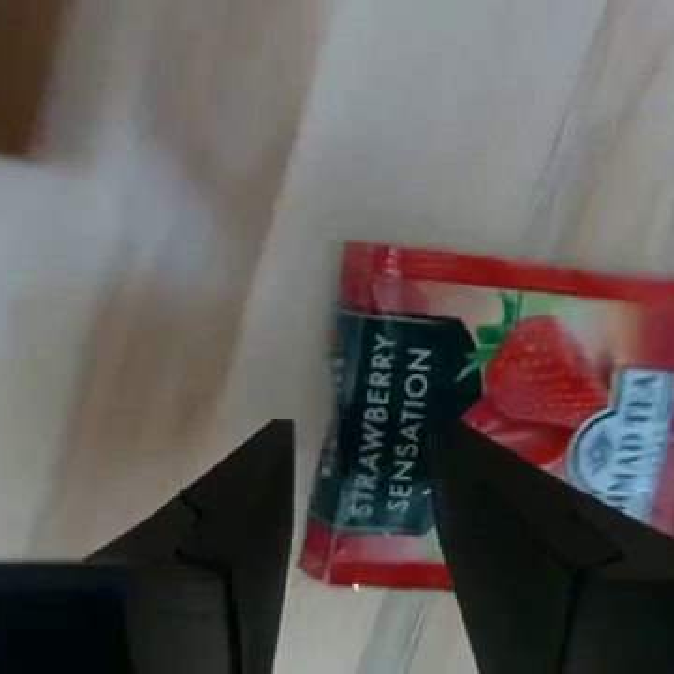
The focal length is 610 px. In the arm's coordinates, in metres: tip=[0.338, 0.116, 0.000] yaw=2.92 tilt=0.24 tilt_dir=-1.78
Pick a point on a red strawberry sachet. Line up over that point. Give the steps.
Red strawberry sachet: at (523, 422)
Where the gripper would land: (366, 448)
Gap right in the image ≈ 0.028 m
Gap up in the image ≈ 0.004 m
Image right, in the arm's axes = (cos(yaw), sin(yaw)) = (cos(2.92), sin(2.92)) = (-0.976, 0.220)
Image up, in the arm's axes = (-sin(yaw), cos(yaw)) = (-0.220, -0.976)
Move = gap right × image right + gap up × image up = 0.028 × (-0.976, 0.220) + 0.004 × (-0.220, -0.976) = (-0.028, 0.002) m
New position = tip + move = (0.338, 0.116) + (-0.028, 0.002) = (0.310, 0.118) m
Distance to move = √((-0.028)² + 0.002²) = 0.028 m
Lined up before the move (within 0.02 m)? 0.028 ≥ 0.02, so no
